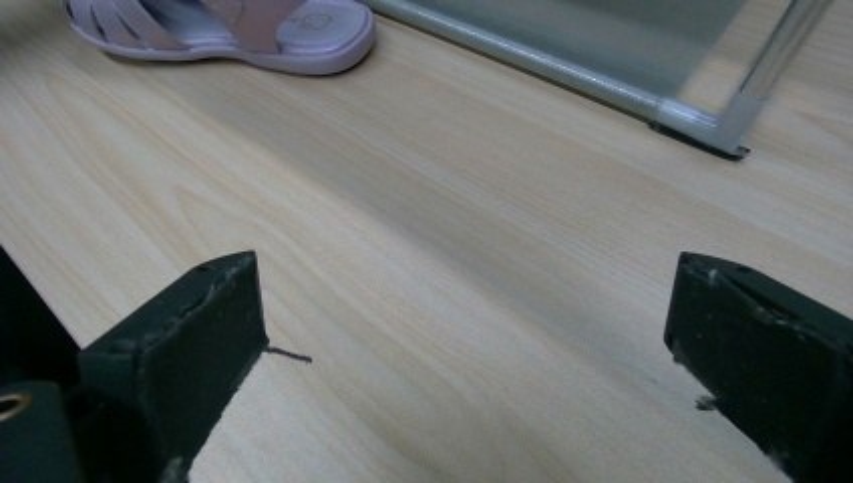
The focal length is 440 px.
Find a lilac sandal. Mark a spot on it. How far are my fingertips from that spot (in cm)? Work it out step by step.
Where the fingertips would meet: at (460, 266), depth ~ 11.2 cm
Lilac sandal: at (308, 37), depth ~ 22.2 cm
Ahead = object depth - fingertip depth = 22.2 - 11.2 = 11.0 cm
Right of the fingertips ~ -6.8 cm
Down from the fingertips ~ -11.0 cm
Total distance = sqrt(ahead**2 + right**2 + down**2) = sqrt(11.0**2 + (-6.8)**2 + (-11.0)**2) = 17.0 cm
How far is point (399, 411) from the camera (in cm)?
13.7
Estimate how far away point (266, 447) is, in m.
0.135
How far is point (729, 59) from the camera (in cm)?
20.8
